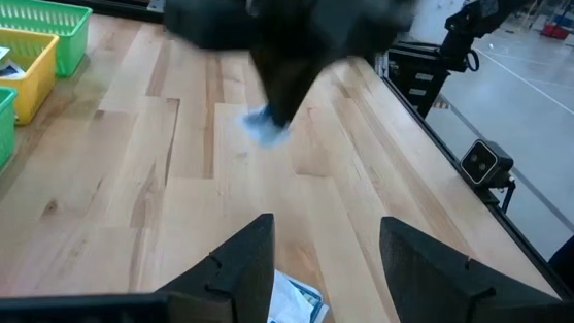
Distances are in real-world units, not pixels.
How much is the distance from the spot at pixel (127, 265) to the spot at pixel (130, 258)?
0.6 centimetres
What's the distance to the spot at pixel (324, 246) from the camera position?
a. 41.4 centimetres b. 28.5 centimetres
b. 28.5 centimetres
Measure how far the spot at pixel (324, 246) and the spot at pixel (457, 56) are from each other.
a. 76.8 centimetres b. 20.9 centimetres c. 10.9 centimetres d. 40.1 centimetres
a. 76.8 centimetres
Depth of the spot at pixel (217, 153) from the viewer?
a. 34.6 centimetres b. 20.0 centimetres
a. 34.6 centimetres
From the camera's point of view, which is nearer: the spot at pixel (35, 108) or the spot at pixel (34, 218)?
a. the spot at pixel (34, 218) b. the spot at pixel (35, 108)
a. the spot at pixel (34, 218)
